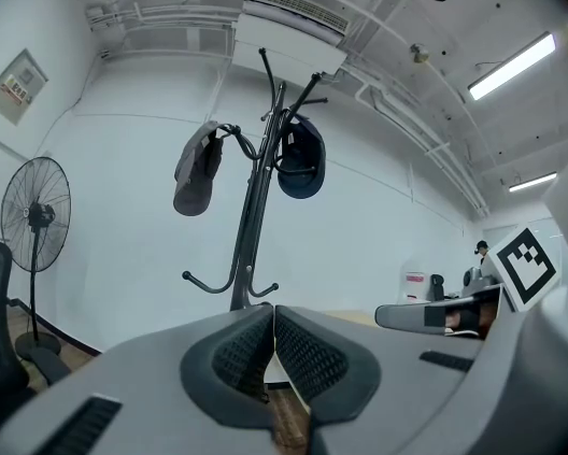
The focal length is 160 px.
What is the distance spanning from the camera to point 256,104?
1402 mm

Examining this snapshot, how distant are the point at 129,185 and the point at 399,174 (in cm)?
303.9

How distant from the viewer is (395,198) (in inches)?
73.43

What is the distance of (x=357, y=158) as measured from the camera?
1.731 meters

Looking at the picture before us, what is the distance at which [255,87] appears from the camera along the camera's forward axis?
1424mm

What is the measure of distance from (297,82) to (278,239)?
1.674m

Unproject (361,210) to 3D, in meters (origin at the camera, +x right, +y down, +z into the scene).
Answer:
(0.820, -0.180, 1.629)

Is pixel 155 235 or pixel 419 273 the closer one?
pixel 155 235

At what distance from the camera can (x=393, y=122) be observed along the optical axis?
5.158 feet

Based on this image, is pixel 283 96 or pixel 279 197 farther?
pixel 279 197

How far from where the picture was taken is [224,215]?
1.167 metres

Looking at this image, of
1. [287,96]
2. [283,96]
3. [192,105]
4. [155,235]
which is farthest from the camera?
[287,96]

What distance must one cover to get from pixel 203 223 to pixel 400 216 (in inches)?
87.14

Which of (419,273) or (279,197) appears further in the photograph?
(419,273)

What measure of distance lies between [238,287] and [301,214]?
3.599ft

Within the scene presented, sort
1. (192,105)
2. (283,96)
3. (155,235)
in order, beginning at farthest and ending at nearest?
1. (192,105)
2. (155,235)
3. (283,96)

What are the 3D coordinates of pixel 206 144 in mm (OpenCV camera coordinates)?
(-233, -252, 429)

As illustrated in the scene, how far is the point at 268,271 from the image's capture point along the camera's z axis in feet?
3.997

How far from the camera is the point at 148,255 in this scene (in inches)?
37.48

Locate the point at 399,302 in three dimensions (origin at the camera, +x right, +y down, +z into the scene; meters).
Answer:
(1.422, 0.915, 1.674)

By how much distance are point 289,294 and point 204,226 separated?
2.763 feet

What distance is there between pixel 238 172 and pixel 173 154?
1.855 ft

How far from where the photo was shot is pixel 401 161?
2049mm
